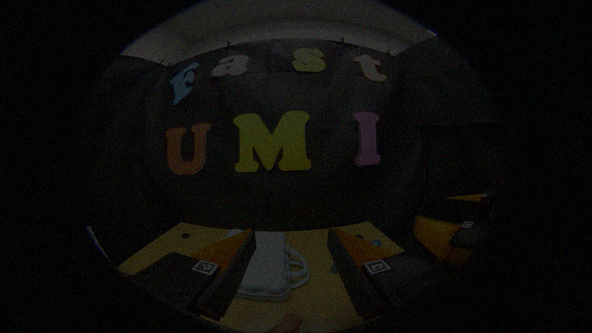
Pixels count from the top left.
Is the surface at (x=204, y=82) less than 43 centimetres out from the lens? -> no
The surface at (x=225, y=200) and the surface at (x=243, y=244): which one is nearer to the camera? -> the surface at (x=243, y=244)
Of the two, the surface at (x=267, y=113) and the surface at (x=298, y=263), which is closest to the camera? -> the surface at (x=298, y=263)
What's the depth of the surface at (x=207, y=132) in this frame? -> 58.5 centimetres
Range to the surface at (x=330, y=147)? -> 60.4 centimetres
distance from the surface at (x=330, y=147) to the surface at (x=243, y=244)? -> 56.7 centimetres
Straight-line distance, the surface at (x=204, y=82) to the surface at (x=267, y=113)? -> 48.6 centimetres
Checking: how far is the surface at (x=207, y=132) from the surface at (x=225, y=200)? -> 37.1 centimetres
